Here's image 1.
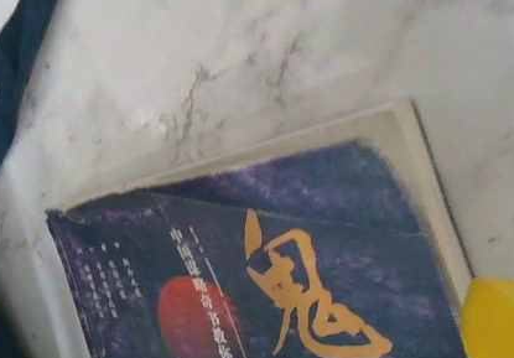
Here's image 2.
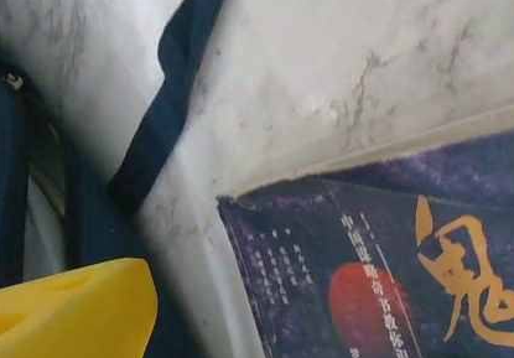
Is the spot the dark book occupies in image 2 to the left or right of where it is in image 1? Right
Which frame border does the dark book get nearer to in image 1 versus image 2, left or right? Left
